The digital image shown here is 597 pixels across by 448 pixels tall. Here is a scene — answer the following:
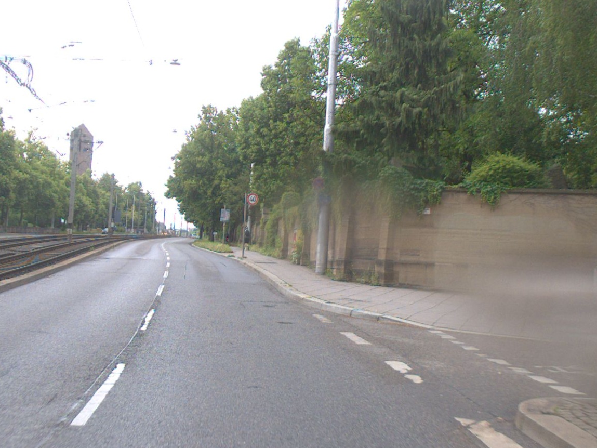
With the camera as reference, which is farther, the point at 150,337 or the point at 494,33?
the point at 494,33

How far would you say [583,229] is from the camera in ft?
71.6

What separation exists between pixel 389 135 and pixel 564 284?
20.6 ft

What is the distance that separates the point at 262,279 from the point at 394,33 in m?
8.18

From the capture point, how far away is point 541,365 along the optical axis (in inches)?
408

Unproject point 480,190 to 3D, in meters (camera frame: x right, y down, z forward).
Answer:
(5.01, -0.88, 23.24)

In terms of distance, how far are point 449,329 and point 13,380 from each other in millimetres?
8243

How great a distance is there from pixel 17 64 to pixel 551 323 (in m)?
19.3

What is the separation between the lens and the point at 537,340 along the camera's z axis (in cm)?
1335

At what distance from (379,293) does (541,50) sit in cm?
765

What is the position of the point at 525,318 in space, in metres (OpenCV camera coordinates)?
(4.57, 1.81, 17.06)

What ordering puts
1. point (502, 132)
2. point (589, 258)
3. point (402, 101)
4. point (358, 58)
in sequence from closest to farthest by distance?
point (589, 258), point (402, 101), point (502, 132), point (358, 58)

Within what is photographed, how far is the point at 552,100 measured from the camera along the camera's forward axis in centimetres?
2224

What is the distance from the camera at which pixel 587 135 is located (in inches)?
1339

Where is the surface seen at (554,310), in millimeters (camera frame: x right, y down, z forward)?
(5996, 1933, 19865)

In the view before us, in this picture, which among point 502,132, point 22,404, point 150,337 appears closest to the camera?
point 22,404

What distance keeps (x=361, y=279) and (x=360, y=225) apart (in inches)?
61.8

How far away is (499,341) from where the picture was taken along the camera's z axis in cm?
1303

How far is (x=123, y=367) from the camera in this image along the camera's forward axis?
29.7 feet

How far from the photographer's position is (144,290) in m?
19.2

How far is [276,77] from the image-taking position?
6590cm

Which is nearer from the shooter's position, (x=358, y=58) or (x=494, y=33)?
(x=494, y=33)
